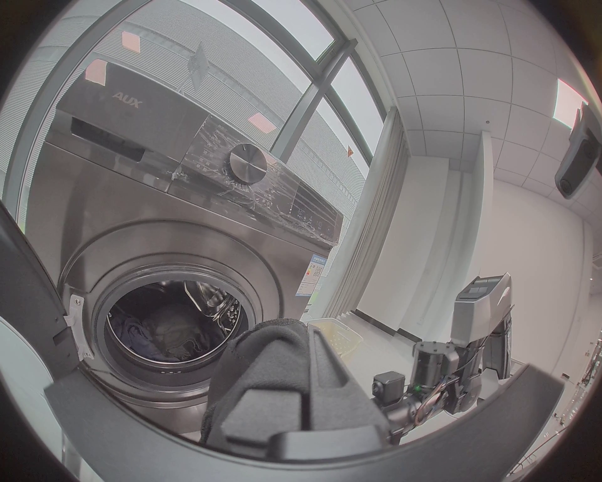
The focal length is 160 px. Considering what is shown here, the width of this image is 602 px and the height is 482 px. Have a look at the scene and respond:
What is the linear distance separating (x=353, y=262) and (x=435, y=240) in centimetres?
143.6

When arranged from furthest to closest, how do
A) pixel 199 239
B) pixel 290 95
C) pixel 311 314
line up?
pixel 311 314, pixel 290 95, pixel 199 239

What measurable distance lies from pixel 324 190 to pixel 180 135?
1.44 meters

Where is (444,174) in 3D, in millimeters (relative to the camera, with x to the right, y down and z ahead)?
(2276, -1041, 1940)

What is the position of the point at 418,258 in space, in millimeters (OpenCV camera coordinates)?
(1674, 255, 2010)

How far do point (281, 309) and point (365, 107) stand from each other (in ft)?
7.19

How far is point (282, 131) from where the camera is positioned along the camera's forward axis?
1011 millimetres

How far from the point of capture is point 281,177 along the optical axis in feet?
0.87

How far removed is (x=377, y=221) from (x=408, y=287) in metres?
1.08

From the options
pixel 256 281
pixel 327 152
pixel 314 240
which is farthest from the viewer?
pixel 327 152

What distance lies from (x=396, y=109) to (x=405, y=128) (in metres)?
0.38

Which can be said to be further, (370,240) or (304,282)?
(370,240)

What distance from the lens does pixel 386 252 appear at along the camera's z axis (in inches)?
90.99

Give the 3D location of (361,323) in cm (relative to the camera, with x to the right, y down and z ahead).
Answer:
(85.5, 118.1, 208.0)

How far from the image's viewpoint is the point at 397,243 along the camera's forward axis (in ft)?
7.34

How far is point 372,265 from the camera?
2223 mm

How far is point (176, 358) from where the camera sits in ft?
0.97

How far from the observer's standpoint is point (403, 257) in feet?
6.99

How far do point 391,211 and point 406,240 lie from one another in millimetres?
490

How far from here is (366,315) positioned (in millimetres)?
2244

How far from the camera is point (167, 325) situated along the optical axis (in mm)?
319

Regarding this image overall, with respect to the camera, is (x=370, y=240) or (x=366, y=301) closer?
(x=370, y=240)

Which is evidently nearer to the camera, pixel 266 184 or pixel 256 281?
pixel 266 184
